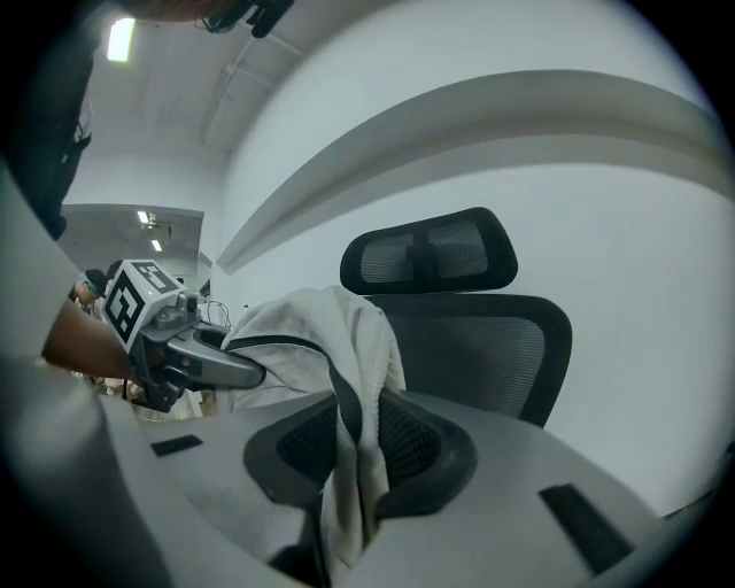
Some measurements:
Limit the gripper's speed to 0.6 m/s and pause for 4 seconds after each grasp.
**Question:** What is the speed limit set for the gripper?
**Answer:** The gripper's speed limit is 0.6 m/s.

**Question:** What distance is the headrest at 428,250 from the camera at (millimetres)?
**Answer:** 331 millimetres.

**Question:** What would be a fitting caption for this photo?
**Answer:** A gripper marked with black-and-white patterns holds a pale garment near an office chair.

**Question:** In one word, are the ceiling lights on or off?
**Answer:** On

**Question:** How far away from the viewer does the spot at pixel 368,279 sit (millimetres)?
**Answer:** 392 millimetres.

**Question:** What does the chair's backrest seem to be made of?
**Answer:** Black mesh in a plastic frame

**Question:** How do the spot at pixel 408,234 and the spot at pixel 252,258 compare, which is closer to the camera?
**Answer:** The spot at pixel 408,234.

